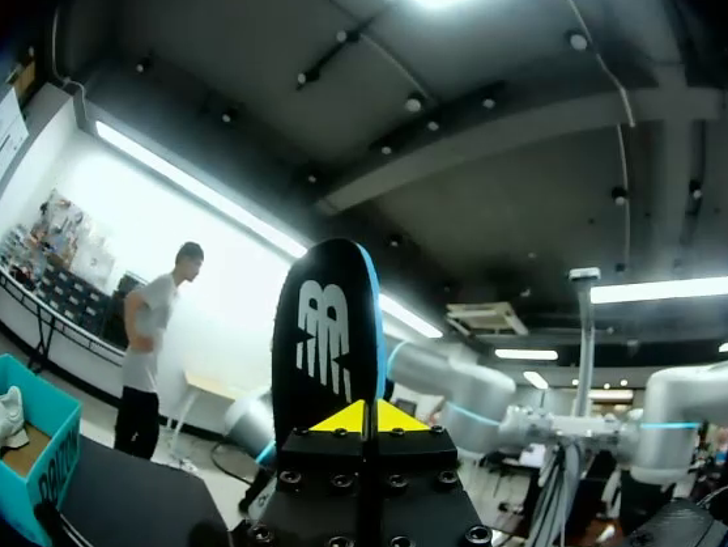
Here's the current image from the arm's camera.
Which is closer to the camera if you compare the spot at column 503, row 174 and the spot at column 280, row 141? The spot at column 503, row 174.
camera to the spot at column 174, row 182 distance pls 8.4 feet.
What's the distance to the spot at column 153, row 219 from the camera position? 7.6 feet.
Could you check if the spot at column 267, row 164 is closer to the camera than 20 feet? Yep.
Compare the depth of the spot at column 578, row 223 and the spot at column 238, row 136. Which is farther? The spot at column 238, row 136.
